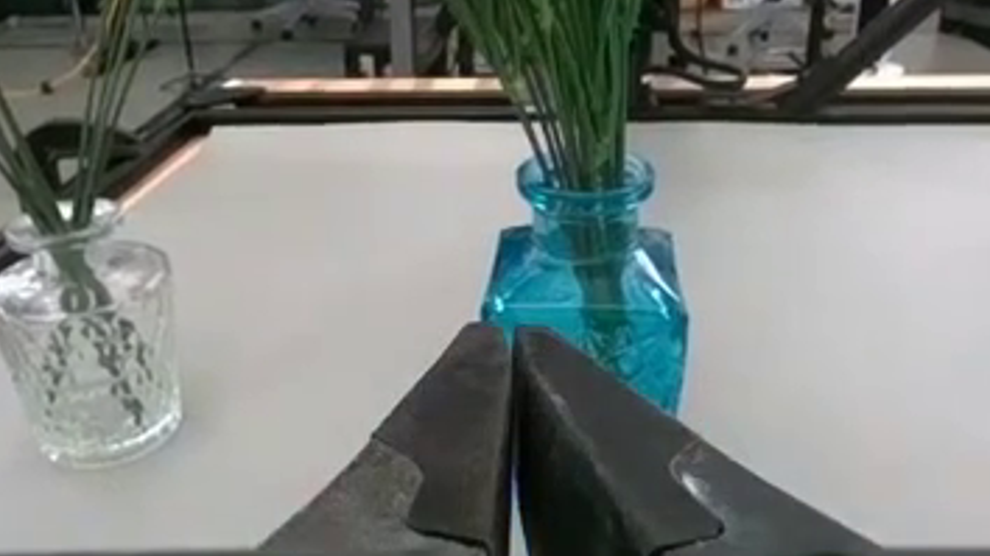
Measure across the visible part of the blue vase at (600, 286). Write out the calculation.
Physical span ≈ 6.3 cm
Opposite edges: (488, 286), (678, 286)
Span in pixels = 678 - 488 = 190 px
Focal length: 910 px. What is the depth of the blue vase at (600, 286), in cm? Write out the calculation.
Distance = focal length · physical span / span in pixels = 910 · 6.3 / 190 = 30.2 cm
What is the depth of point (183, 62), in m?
4.17
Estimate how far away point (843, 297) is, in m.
0.47
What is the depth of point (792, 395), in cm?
39.5
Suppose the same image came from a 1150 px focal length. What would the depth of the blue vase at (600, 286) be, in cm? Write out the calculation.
Distance = focal length · physical span / span in pixels = 1150 · 6.3 / 190 = 38.1 cm
